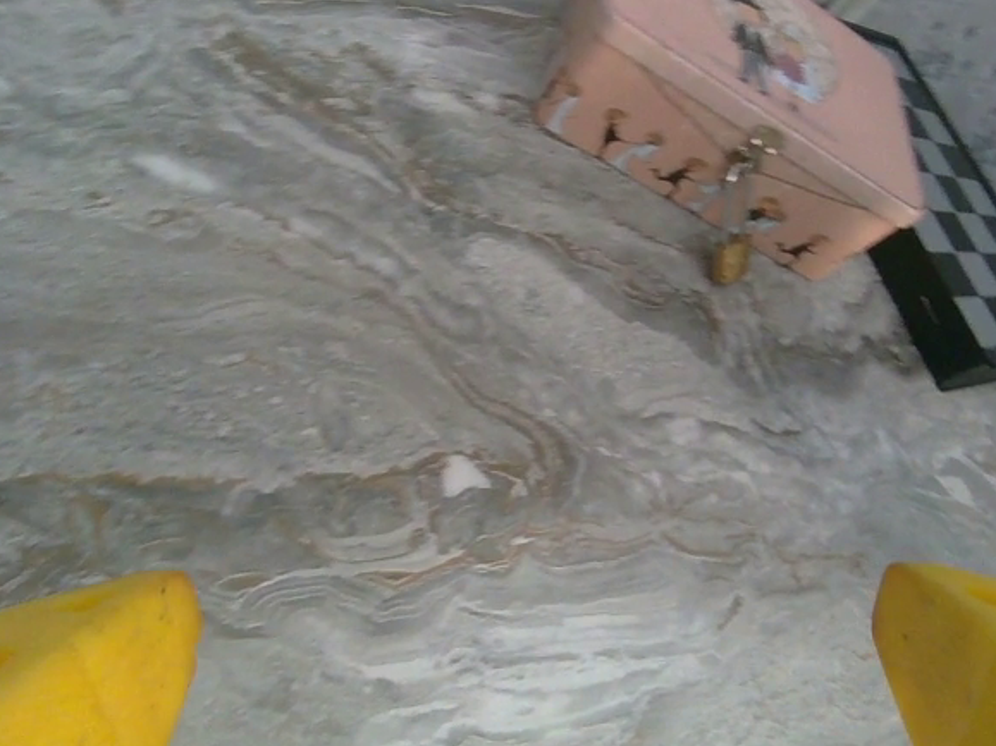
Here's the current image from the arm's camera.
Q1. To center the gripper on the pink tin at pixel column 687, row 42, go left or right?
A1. Right

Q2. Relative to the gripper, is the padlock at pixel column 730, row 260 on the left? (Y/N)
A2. N

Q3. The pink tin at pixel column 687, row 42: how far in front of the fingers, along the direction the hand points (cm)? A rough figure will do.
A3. Approximately 34 centimetres

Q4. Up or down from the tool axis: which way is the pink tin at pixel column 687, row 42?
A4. Up

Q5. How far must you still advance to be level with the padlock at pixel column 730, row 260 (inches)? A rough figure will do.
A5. Approximately 13 inches

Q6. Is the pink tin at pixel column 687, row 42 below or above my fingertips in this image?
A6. Above

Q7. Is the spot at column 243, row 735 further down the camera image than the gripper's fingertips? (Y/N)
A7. Y

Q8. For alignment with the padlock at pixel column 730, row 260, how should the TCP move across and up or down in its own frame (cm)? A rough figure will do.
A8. 12 centimetres to the right, 6 centimetres down

